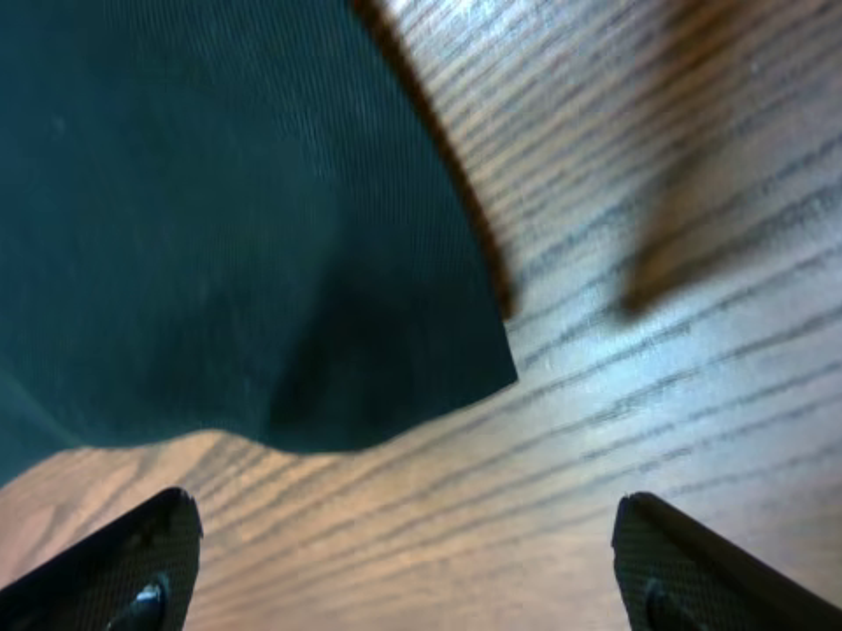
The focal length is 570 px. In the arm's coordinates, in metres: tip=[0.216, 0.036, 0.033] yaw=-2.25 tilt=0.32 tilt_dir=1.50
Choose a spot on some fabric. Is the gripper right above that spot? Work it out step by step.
Fabric: pixel (167, 256)
Where the gripper would land: (455, 366)
Gap right in the image ≈ -0.069 m
Gap up in the image ≈ 0.017 m
Image right, in the arm's axes = (cos(yaw), sin(yaw)) = (cos(-2.25), sin(-2.25)) = (-0.628, -0.778)
Image up, in the arm's axes = (-sin(yaw), cos(yaw)) = (0.778, -0.628)
Move = gap right · image right + gap up · image up = -0.069 · (-0.628, -0.778) + 0.017 · (0.778, -0.628) = (0.057, 0.043) m
New position = tip + move = (0.216, 0.036) + (0.057, 0.043) = (0.273, 0.079) m
Length of the move = √(0.057² + 0.043²) = 0.071 m
Lined up (within 0.02 m)? 0.071 ≥ 0.02, so no
